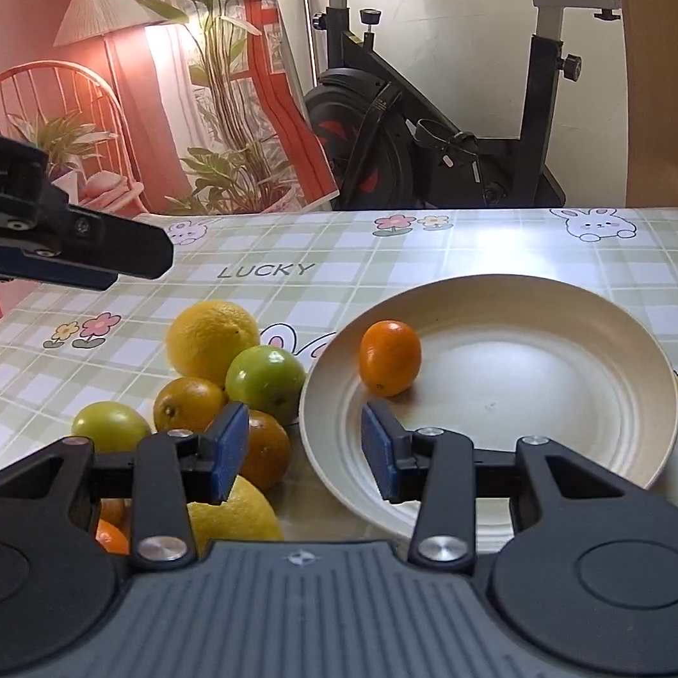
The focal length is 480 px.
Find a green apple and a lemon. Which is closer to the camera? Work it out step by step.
Green apple: at (264, 383), depth ≈ 23.6 cm
Lemon: at (212, 342), depth ≈ 26.4 cm
Comparison: 23.6 < 26.4
Closer: green apple
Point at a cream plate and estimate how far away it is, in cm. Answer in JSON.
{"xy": [540, 383], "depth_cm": 22.9}
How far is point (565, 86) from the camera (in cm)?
99.8
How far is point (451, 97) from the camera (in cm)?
125.9
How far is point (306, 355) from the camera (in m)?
0.306
